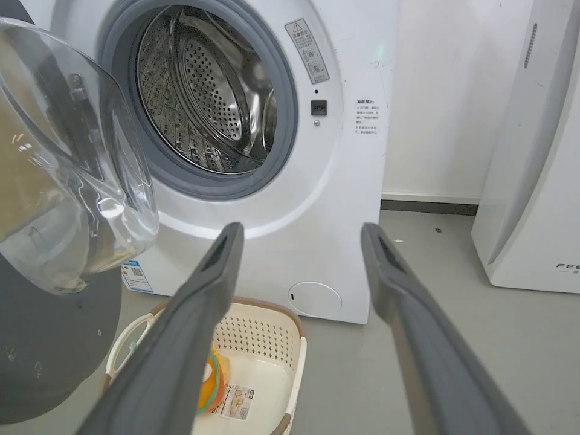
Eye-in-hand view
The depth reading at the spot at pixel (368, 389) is 21.8 inches.
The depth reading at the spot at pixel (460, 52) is 29.2 inches.
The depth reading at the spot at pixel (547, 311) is 25.6 inches.
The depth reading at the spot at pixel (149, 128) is 22.6 inches.
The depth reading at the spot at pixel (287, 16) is 14.4 inches.
